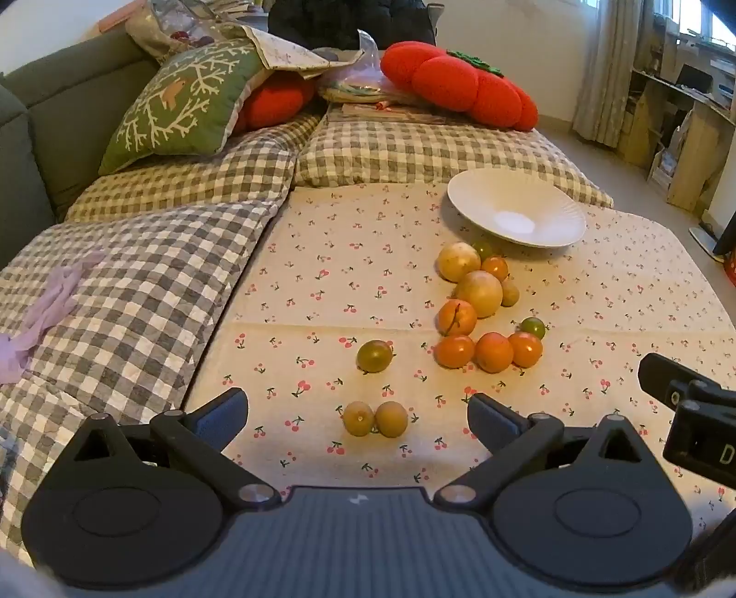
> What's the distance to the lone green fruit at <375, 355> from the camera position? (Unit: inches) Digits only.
12.0
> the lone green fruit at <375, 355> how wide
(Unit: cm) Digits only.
3.3
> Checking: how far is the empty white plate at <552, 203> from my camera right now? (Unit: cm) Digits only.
45.7
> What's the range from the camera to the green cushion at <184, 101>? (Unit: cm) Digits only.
46.0
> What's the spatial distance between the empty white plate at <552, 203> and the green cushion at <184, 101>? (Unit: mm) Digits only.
641
